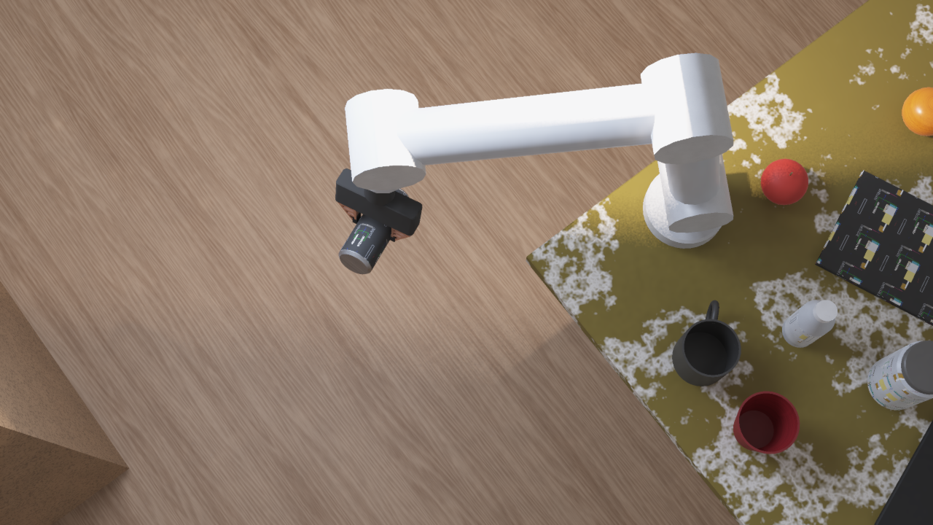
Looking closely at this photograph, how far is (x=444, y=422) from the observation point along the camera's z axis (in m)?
2.392

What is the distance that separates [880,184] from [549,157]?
0.862 metres

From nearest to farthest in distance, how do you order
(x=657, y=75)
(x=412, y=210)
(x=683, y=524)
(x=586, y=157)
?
(x=657, y=75) < (x=412, y=210) < (x=683, y=524) < (x=586, y=157)

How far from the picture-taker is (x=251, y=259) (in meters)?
2.479

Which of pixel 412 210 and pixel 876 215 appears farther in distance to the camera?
pixel 876 215

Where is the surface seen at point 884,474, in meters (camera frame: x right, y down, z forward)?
(0.603, 0.305, 1.710)

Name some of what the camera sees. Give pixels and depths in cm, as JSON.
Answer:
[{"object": "mug", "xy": [706, 350], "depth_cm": 175.2}]

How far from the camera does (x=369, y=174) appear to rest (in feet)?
4.882

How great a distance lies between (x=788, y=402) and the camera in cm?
165.2

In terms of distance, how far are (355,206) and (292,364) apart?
33.03 inches

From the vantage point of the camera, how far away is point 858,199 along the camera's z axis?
1.807 metres

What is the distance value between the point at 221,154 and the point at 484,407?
0.780 m

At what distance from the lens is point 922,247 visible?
1788 mm

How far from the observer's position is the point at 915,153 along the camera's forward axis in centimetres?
183.6

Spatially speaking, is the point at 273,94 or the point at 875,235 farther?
the point at 273,94

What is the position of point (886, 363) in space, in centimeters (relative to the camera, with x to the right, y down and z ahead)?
(59.1, 14.2, 166.8)

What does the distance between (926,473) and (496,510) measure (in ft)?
2.964

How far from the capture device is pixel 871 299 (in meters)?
1.776
